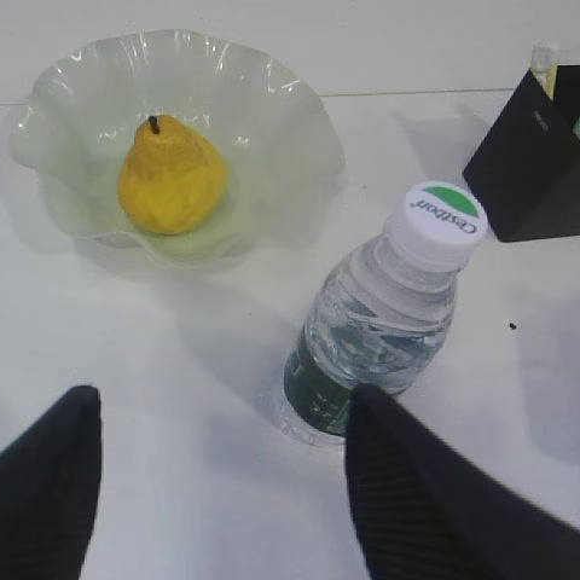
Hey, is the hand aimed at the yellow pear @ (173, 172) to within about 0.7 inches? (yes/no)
no
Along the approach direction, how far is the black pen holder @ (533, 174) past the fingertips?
11.9 inches
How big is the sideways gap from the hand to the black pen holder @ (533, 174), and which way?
right by 8.3 inches
